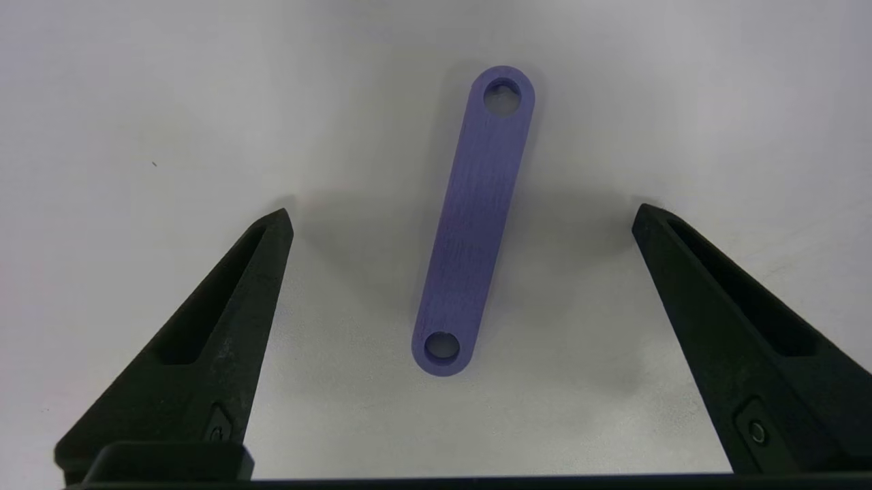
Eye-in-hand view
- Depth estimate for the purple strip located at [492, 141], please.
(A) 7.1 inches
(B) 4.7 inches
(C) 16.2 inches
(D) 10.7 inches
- (B) 4.7 inches
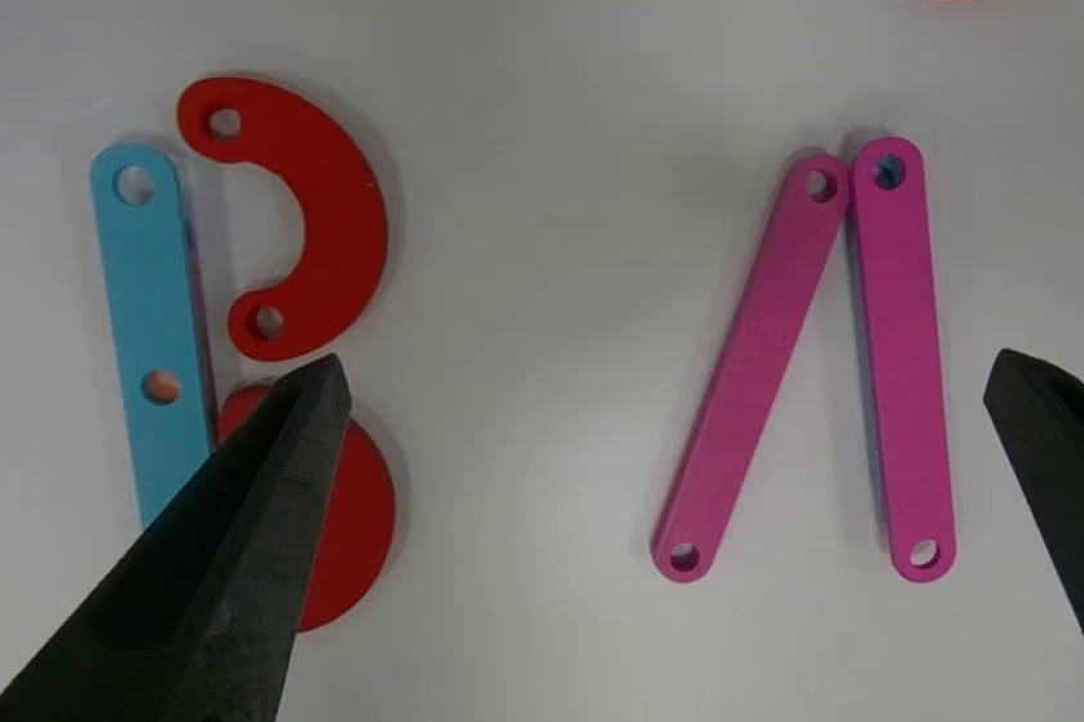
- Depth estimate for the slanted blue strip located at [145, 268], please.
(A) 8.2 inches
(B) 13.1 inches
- (A) 8.2 inches
